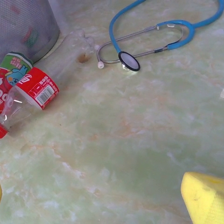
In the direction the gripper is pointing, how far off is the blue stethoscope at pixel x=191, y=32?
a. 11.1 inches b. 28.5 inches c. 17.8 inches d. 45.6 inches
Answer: a.
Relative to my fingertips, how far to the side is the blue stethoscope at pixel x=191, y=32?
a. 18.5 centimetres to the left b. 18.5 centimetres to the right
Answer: b.
